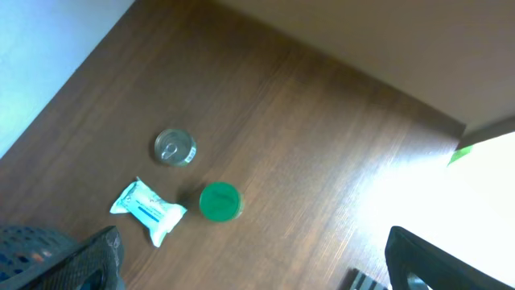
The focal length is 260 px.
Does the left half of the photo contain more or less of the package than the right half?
more

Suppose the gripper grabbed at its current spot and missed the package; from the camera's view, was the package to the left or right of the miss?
left

